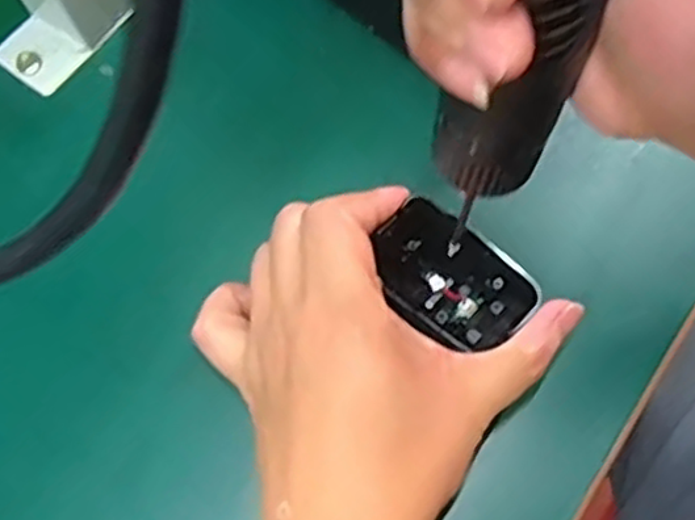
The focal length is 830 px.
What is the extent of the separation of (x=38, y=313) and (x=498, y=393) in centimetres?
23.5

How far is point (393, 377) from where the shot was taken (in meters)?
0.294

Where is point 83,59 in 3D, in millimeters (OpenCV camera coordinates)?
(-130, -99, 416)

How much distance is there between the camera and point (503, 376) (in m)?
0.312

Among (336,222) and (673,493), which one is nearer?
(336,222)

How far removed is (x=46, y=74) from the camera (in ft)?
1.355

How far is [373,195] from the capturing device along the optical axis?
1.090 ft

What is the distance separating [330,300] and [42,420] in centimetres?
19.3

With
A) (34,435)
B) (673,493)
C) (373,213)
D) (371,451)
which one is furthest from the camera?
(673,493)

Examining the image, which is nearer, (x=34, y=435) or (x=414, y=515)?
(x=414, y=515)

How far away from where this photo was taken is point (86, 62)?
0.417 m

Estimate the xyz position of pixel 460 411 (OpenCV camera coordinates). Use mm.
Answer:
(41, 55, 303)

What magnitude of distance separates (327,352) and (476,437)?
64 millimetres

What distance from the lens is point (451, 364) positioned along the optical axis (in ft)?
1.007

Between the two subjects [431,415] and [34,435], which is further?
[34,435]

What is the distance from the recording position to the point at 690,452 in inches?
18.48

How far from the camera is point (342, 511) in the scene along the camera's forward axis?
11.25 inches

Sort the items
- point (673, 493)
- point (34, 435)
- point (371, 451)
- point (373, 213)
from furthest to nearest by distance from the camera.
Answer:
point (673, 493)
point (34, 435)
point (373, 213)
point (371, 451)

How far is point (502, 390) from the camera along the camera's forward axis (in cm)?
31.1

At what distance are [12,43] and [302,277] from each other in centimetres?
21.0

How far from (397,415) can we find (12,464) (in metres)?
0.214

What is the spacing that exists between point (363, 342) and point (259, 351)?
0.169 feet

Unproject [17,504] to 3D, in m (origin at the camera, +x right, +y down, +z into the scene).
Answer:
(-0.153, 0.114, 0.401)
